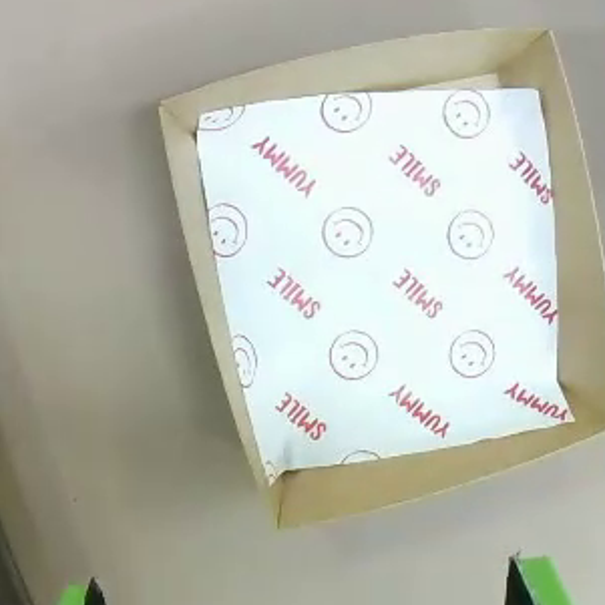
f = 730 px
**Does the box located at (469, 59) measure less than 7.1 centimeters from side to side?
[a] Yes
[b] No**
[b] No

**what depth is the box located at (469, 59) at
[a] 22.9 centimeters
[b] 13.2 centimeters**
[a] 22.9 centimeters

